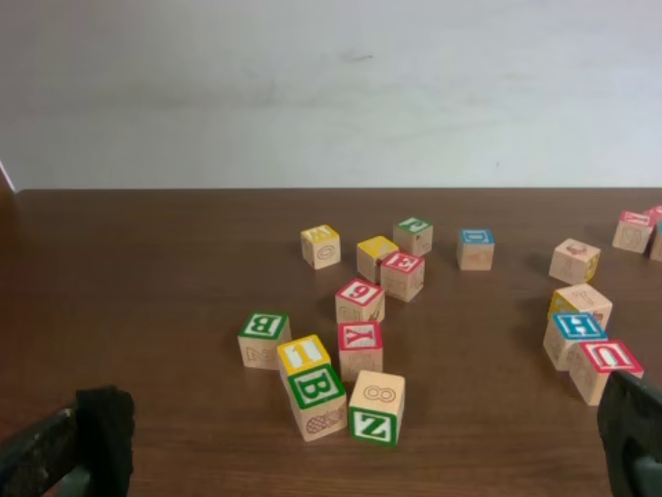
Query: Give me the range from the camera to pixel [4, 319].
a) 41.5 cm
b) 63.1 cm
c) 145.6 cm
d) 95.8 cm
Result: a
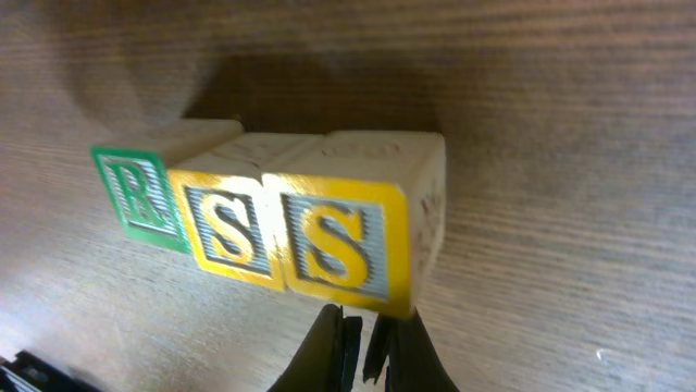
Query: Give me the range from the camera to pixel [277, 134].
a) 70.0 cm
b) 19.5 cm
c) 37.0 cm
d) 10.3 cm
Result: d
